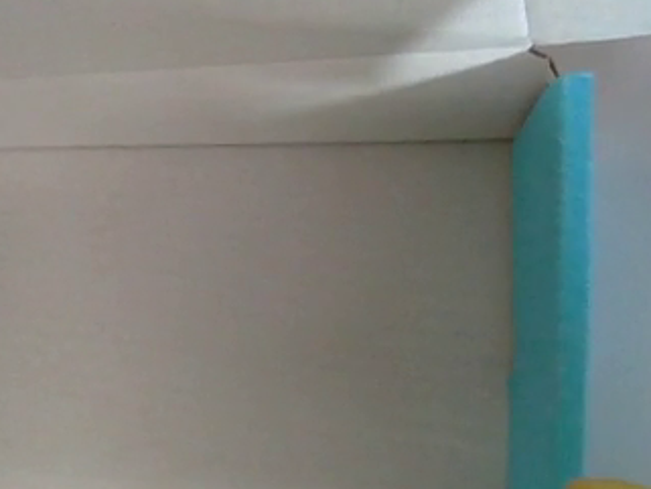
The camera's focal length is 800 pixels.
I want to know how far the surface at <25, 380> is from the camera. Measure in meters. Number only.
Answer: 0.174
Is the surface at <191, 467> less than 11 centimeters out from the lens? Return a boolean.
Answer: false
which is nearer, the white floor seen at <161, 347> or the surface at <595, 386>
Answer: surface at <595, 386>
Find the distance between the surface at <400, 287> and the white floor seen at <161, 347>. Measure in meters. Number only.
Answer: 0.052
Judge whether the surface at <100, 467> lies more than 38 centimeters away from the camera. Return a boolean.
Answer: false
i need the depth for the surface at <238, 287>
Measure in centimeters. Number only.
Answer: 16.6
